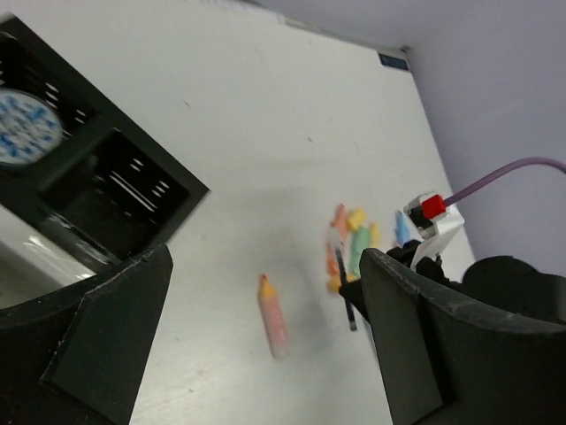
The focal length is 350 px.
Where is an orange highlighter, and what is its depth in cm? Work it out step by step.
Pixel: (276, 329)
Opposite edges: (262, 274), (282, 356)
Size in pixels = sqrt((282 - 262)^2 + (356 - 274)^2) = 84 px
Real size: about 10.5 cm
Distance from the camera = focal length * real size / size in pixels = 350 * 10.5 / 84 = 43.8 cm
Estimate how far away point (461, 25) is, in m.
0.774
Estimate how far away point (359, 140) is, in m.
0.641
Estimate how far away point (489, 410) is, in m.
0.064
